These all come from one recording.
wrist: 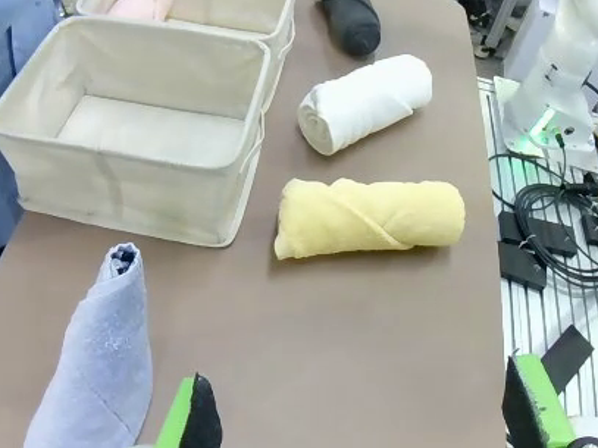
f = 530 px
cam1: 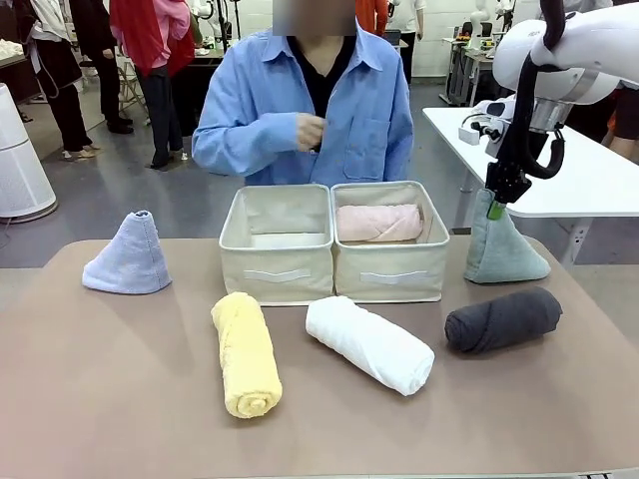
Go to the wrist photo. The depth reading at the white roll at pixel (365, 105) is 27.2in.
